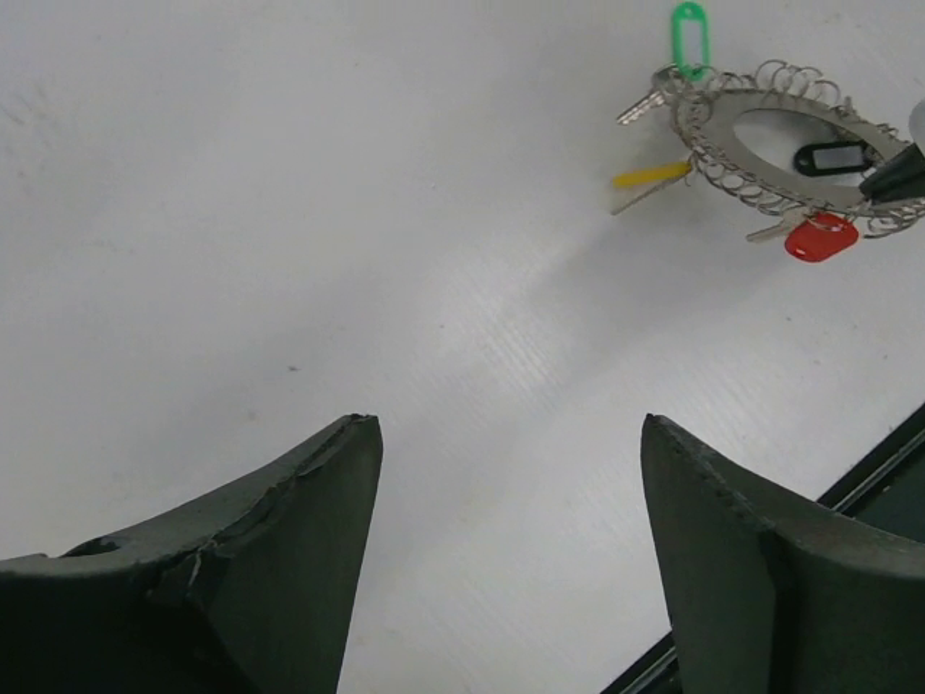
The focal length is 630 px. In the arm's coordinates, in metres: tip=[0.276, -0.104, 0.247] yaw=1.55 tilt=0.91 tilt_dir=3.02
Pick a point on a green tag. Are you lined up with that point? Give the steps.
Green tag: at (695, 32)
Spot straight below the gripper: (463, 392)
Error right in the picture ≈ 0.143 m
Error up in the picture ≈ 0.229 m
Picture right, in the arm's axes = (cos(yaw), sin(yaw)) = (cos(1.55), sin(1.55)) = (0.021, 1.000)
Picture up, in the arm's axes = (-sin(yaw), cos(yaw)) = (-1.000, 0.021)
Move = error right × picture right + error up × picture up = 0.143 × (0.021, 1.000) + 0.229 × (-1.000, 0.021) = (-0.226, 0.148) m
Target = tip + move = (0.276, -0.104) + (-0.226, 0.148) = (0.050, 0.044) m
Distance to move = √((-0.226)² + 0.148²) = 0.270 m
Lined up (within 0.02 m)? 0.270 ≥ 0.02, so no
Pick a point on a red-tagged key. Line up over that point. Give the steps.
Red-tagged key: at (823, 237)
Spot straight below the gripper: (463, 392)
Error right in the picture ≈ 0.173 m
Error up in the picture ≈ 0.082 m
Picture right, in the arm's axes = (cos(yaw), sin(yaw)) = (cos(1.55), sin(1.55)) = (0.021, 1.000)
Picture up, in the arm's axes = (-sin(yaw), cos(yaw)) = (-1.000, 0.021)
Move = error right × picture right + error up × picture up = 0.173 × (0.021, 1.000) + 0.082 × (-1.000, 0.021) = (-0.078, 0.175) m
Target = tip + move = (0.276, -0.104) + (-0.078, 0.175) = (0.198, 0.071) m
Distance to move = √((-0.078)² + 0.175²) = 0.192 m
Lined up before the move (within 0.02 m)? 0.192 ≥ 0.02, so no
